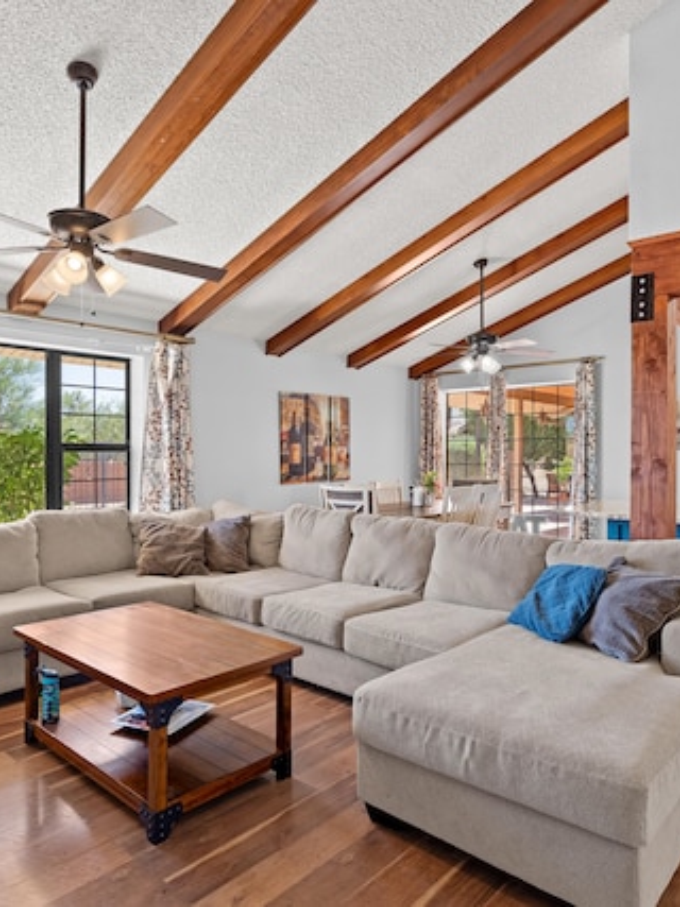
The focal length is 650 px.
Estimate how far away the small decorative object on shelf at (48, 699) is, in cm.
281.8
